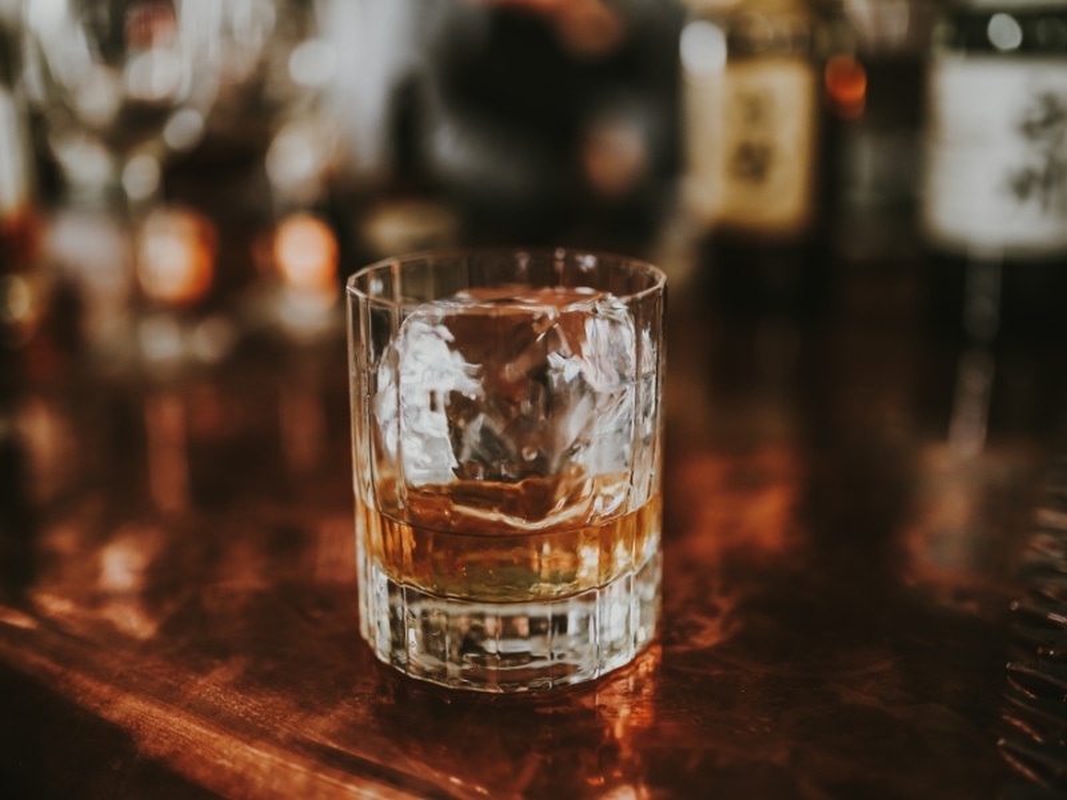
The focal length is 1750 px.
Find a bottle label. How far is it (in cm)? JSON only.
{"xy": [754, 146], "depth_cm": 80.5}
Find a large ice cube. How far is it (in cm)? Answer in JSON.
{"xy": [511, 388], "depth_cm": 43.3}
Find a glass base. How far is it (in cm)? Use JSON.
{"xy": [512, 632], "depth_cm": 43.5}
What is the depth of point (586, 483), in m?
0.444
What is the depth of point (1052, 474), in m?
0.593
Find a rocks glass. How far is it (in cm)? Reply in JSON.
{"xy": [507, 462], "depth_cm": 43.8}
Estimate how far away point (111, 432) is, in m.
0.655
